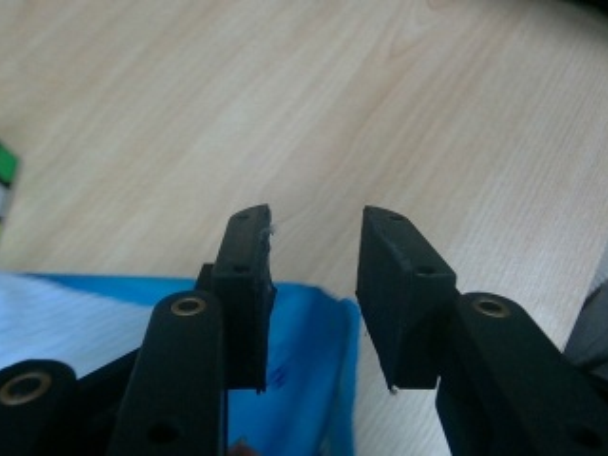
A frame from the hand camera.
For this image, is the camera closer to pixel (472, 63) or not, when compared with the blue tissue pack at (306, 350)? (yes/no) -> no
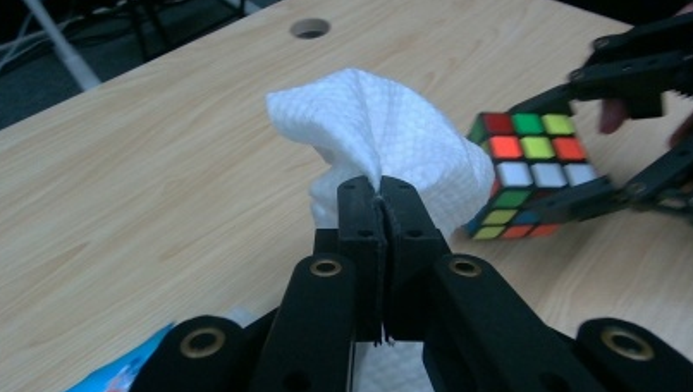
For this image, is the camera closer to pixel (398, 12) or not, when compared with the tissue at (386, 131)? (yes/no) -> no
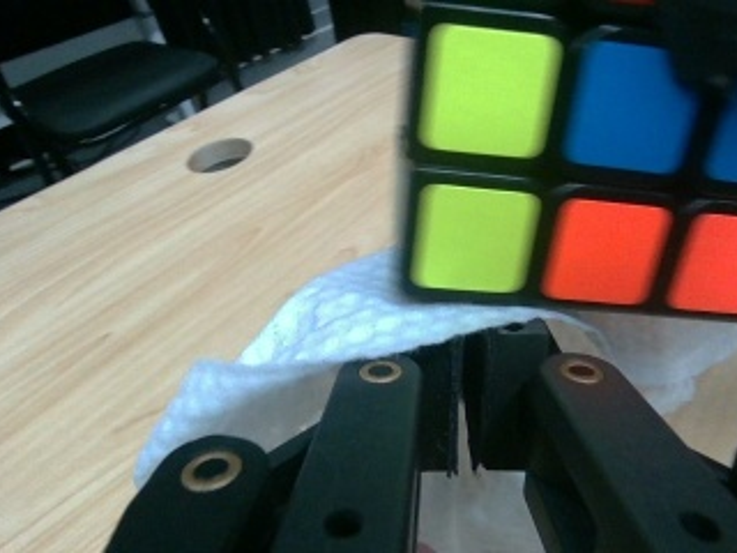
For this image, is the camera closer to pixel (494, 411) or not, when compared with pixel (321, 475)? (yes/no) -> no
